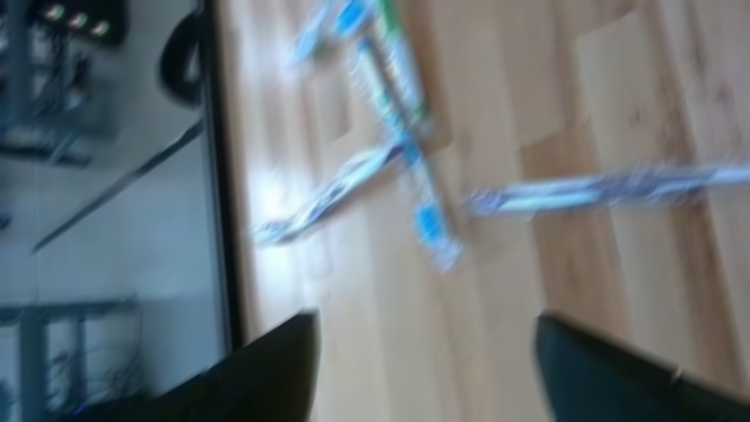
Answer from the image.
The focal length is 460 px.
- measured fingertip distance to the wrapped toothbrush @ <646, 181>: 180 mm
